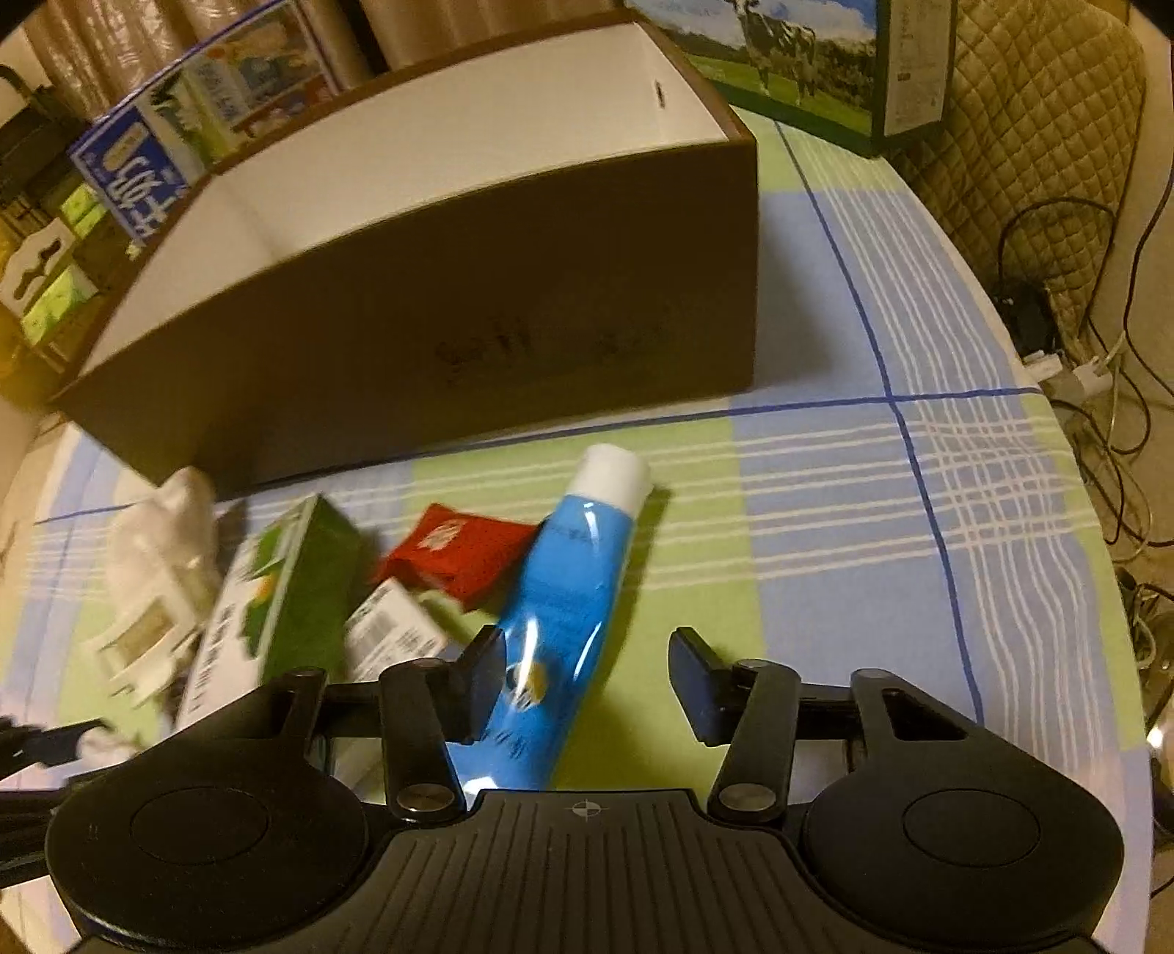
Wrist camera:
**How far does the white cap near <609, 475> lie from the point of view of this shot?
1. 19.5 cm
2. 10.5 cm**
1. 19.5 cm

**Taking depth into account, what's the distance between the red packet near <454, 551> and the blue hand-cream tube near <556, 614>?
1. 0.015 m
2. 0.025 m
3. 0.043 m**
3. 0.043 m

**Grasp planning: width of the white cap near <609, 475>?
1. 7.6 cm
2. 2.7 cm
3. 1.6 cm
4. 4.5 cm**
2. 2.7 cm

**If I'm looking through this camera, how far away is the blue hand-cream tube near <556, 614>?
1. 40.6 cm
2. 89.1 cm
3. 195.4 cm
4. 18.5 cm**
4. 18.5 cm

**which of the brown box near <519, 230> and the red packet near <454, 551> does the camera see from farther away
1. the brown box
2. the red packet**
2. the red packet

